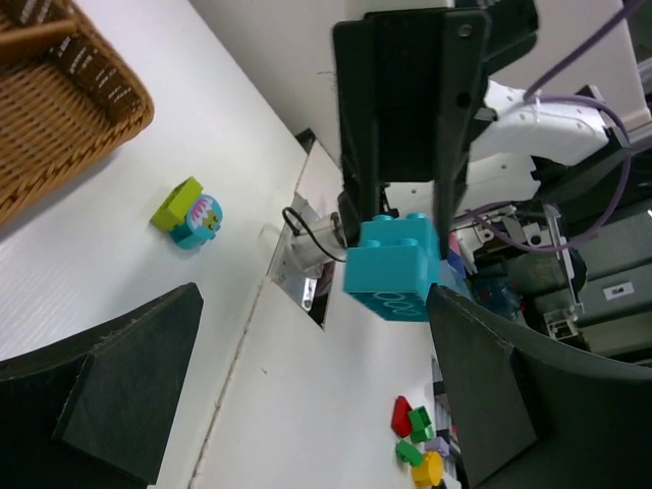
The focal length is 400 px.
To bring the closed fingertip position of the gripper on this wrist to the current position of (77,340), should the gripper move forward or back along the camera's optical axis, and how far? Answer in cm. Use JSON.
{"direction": "back", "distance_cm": 5.7}

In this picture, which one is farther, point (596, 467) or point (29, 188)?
point (29, 188)

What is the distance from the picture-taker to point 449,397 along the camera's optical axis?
12.6 centimetres

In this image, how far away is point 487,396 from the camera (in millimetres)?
96

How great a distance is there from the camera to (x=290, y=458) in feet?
1.462

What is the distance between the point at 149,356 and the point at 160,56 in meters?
0.540

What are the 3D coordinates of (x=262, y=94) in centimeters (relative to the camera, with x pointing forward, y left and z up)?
(78.5, 13.3, 29.7)

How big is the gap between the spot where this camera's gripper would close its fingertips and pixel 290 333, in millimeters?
396

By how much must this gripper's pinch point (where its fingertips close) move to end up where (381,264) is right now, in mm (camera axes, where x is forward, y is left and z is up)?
(10, -27, 11)

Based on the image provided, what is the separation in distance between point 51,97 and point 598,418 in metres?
0.460

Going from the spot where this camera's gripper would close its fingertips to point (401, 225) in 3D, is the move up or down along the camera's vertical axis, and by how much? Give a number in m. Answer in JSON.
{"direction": "up", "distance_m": 0.027}

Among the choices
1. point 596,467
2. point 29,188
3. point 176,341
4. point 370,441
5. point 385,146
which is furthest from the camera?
point 370,441

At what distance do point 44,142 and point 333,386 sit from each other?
0.445 meters

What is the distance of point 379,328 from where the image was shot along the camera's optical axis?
0.752 metres

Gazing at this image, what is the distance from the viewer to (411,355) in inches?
32.59

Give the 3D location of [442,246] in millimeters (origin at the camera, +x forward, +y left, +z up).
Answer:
(203, -57, -1)

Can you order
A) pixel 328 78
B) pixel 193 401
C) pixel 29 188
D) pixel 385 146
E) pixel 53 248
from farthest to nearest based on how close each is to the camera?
pixel 328 78 → pixel 193 401 → pixel 53 248 → pixel 29 188 → pixel 385 146

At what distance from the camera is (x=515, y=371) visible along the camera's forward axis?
8.2cm

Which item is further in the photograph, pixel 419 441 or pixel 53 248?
pixel 419 441

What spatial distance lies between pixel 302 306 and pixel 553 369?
0.513m

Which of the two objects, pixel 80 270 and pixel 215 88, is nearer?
pixel 80 270

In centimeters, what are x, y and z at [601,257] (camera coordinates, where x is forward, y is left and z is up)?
(479.4, -329.6, -14.9)

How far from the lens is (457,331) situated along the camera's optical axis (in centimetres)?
11.7

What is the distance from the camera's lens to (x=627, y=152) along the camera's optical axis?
441mm

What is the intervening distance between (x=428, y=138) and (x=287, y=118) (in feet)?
2.029

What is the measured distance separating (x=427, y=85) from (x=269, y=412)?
0.375 m

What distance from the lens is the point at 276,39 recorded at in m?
0.716
